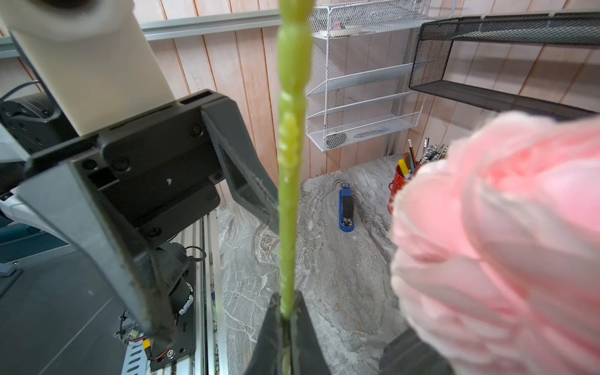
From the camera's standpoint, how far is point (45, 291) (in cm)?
48.0

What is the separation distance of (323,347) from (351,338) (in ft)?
0.16

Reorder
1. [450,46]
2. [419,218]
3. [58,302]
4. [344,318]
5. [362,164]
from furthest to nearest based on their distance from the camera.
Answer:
[362,164] → [450,46] → [58,302] → [344,318] → [419,218]

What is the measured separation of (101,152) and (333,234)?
49.6cm

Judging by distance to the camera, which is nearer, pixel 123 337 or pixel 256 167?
pixel 256 167

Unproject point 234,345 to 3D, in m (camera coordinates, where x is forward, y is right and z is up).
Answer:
(0.365, -0.092, -0.262)

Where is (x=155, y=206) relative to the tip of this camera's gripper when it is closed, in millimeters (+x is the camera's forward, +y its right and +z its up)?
(29, -79, 38)

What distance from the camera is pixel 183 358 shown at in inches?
13.99

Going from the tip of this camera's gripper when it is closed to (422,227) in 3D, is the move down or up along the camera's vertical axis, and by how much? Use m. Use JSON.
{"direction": "up", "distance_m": 0.039}

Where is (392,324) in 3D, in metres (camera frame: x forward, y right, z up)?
(0.366, 0.183, -0.227)

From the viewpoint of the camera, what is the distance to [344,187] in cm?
60.3

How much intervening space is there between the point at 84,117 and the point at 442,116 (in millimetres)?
783

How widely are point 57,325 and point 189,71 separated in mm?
573

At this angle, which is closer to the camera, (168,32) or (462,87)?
(168,32)

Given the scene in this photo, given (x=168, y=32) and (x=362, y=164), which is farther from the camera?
(x=362, y=164)

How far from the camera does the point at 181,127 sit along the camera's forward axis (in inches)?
4.54

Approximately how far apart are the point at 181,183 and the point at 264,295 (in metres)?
0.36

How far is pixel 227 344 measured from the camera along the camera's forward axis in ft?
1.21

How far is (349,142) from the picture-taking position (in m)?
0.62

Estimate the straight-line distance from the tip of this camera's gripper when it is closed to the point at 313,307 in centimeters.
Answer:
35.1

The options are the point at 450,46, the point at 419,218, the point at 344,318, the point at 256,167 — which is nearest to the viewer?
the point at 419,218

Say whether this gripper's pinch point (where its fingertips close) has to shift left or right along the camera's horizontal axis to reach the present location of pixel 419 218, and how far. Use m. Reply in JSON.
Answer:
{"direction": "right", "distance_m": 0.039}

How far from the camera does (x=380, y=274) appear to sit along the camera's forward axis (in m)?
0.44

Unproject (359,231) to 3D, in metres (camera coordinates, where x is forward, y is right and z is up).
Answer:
(0.530, 0.181, -0.109)

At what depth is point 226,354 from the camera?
0.36 m

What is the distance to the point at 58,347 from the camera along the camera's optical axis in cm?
38.7

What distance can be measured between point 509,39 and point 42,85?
59.1 centimetres
